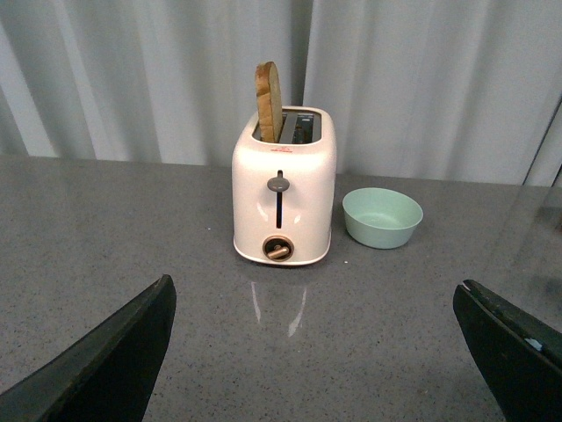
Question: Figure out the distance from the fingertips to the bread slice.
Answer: Close to 14.6in.

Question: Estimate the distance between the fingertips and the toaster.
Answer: About 11.3in from the toaster.

